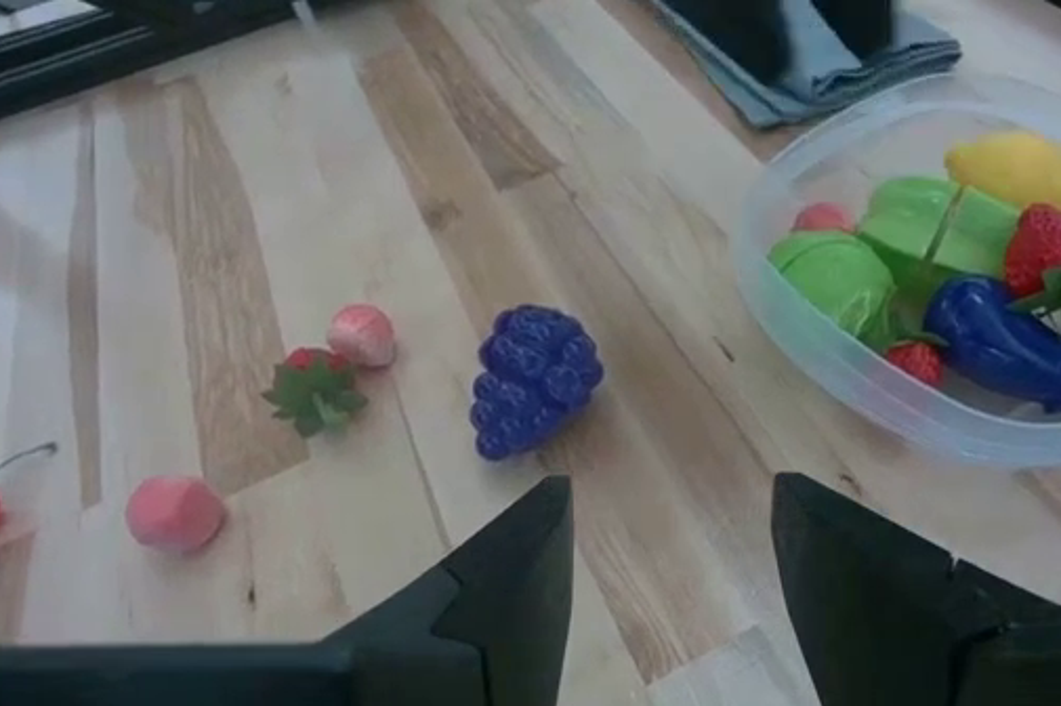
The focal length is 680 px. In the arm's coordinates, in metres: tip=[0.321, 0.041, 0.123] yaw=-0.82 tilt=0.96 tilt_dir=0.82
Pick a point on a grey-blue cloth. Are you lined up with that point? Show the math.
Grey-blue cloth: pixel (828, 80)
Where the gripper would land, going straight down: (686, 679)
Error right in the picture ≈ 0.097 m
Error up in the picture ≈ 0.299 m
Picture right, in the arm's axes = (cos(yaw), sin(yaw)) = (cos(-0.82), sin(-0.82)) = (0.682, -0.731)
Picture up, in the arm's axes = (-sin(yaw), cos(yaw)) = (0.731, 0.682)
Move = error right × picture right + error up × picture up = 0.097 × (0.682, -0.731) + 0.299 × (0.731, 0.682) = (0.285, 0.133) m
Goal = tip + move = (0.321, 0.041) + (0.285, 0.133) = (0.606, 0.174) m
Length of the move = √(0.285² + 0.133²) = 0.315 m
Lined up (within 0.02 m)? 0.315 ≥ 0.02, so no
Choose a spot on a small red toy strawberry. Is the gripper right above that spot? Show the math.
Small red toy strawberry: pixel (316, 398)
Where the gripper would land, going straight down: (686, 679)
Error right in the picture ≈ -0.147 m
Error up in the picture ≈ 0.110 m
Picture right, in the arm's axes = (cos(yaw), sin(yaw)) = (cos(-0.82), sin(-0.82)) = (0.682, -0.731)
Picture up, in the arm's axes = (-sin(yaw), cos(yaw)) = (0.731, 0.682)
Move = error right × picture right + error up × picture up = -0.147 × (0.682, -0.731) + 0.110 × (0.731, 0.682) = (-0.020, 0.182) m
Goal = tip + move = (0.321, 0.041) + (-0.020, 0.182) = (0.301, 0.223) m
Length of the move = √((-0.020)² + 0.182²) = 0.183 m
Lined up (within 0.02 m)? 0.183 ≥ 0.02, so no
